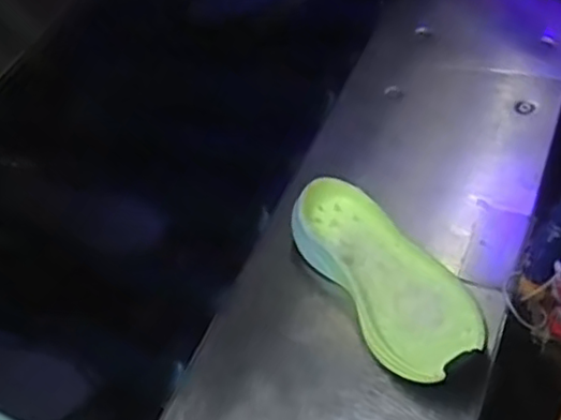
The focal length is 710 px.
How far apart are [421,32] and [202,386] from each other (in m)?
0.50

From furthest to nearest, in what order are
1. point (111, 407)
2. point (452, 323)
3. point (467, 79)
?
point (467, 79), point (111, 407), point (452, 323)

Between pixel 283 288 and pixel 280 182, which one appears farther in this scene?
pixel 280 182

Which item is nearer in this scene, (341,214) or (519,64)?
(341,214)

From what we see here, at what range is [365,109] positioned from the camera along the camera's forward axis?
2.609 feet

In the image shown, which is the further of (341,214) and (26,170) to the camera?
(26,170)

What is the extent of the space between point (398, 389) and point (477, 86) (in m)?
0.38

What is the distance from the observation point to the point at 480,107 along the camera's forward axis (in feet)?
2.50

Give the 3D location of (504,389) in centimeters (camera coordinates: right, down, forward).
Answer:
(21.3, 17.1, 67.1)

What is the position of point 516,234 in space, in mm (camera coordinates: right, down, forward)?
(211, 22, 630)

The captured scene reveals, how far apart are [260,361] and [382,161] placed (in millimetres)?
241

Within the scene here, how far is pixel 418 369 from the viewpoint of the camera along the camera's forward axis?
0.53 metres

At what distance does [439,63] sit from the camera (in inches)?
32.10

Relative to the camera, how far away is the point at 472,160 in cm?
71.1

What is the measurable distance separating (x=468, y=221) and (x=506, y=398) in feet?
0.57

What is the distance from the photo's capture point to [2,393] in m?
0.71

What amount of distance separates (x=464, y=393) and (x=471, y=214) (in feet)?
0.59

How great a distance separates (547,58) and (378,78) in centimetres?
19.4

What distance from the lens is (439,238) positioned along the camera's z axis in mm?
640

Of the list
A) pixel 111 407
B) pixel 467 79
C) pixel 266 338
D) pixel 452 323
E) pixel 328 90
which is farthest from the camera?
pixel 328 90

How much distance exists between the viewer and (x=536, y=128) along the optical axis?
71.2 cm

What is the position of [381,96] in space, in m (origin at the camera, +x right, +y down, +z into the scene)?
(0.115, -0.129, 0.809)

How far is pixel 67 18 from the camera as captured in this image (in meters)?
1.05
